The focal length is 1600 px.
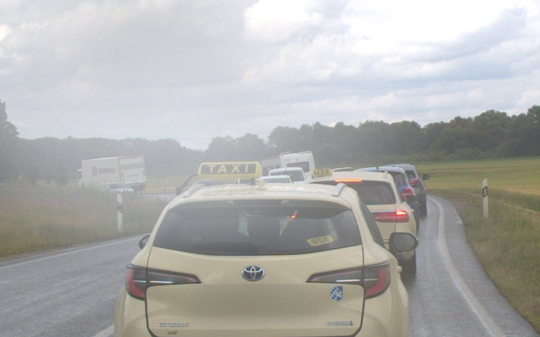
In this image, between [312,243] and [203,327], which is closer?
[203,327]

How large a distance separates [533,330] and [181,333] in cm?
722

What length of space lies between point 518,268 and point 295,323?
48.4ft

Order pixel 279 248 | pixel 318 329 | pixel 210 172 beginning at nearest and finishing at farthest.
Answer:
pixel 318 329
pixel 279 248
pixel 210 172

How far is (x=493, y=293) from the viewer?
1921cm

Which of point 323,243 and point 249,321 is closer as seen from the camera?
point 249,321

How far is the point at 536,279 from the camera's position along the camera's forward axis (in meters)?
21.2

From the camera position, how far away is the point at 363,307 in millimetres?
8727

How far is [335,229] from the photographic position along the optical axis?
9.42m

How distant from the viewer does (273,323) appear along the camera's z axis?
8765 mm

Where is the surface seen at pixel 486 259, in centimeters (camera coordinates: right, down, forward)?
(350, 146, 2574)

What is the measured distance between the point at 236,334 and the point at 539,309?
29.5 feet

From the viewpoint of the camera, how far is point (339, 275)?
8.78m

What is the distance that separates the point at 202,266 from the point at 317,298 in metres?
0.67

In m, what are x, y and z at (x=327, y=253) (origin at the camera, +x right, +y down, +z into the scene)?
(0.32, 0.47, 8.82)

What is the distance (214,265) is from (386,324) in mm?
998

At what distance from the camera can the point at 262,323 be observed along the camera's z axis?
8.78 metres

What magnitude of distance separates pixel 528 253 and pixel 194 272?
16965 millimetres

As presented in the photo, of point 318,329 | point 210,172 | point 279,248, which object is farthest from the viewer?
point 210,172

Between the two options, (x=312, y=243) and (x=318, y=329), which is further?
(x=312, y=243)

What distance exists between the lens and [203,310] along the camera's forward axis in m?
8.77

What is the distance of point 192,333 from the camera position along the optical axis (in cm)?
875

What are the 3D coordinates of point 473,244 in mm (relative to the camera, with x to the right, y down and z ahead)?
(3826, 1429, 29998)
